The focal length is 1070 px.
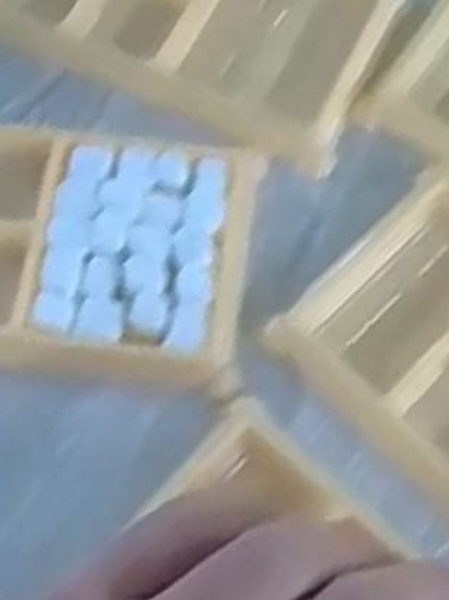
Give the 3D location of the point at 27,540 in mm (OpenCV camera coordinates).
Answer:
(-52, 62, 293)

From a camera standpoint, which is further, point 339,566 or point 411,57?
point 411,57

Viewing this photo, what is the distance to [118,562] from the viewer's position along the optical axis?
10.05 inches

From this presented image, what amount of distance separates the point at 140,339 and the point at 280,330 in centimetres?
4.1

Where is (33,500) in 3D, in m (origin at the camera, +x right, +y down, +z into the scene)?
(-0.051, 0.053, 0.296)

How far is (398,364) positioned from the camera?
0.309 metres

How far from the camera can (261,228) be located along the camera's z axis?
0.323m

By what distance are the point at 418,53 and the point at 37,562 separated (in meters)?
0.194

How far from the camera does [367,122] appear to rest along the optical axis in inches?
13.20

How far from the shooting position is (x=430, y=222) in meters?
0.324

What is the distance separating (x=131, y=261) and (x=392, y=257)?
0.256 feet

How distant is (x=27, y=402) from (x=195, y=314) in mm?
53

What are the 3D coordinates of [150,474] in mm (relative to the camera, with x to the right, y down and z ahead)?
(-20, 47, 302)

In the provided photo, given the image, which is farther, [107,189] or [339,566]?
[107,189]

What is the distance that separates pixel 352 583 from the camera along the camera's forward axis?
0.791 ft

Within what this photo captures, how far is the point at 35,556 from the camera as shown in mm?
292

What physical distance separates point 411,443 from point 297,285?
55mm

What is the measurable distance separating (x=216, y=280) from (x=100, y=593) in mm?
96

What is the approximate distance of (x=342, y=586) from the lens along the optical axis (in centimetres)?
24.1

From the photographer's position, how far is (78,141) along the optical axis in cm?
32.5
